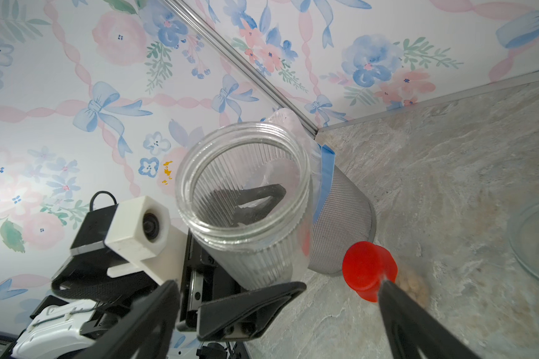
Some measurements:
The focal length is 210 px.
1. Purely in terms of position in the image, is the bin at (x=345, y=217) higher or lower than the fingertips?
Higher
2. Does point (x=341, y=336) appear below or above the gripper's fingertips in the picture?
Below
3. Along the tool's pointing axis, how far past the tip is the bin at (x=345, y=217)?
26.2 cm
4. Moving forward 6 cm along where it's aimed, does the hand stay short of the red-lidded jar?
Yes
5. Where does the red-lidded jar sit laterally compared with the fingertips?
Right 11.6 cm
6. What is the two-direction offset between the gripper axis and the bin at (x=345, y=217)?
Right 11.9 cm / down 16.5 cm
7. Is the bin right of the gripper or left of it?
Right
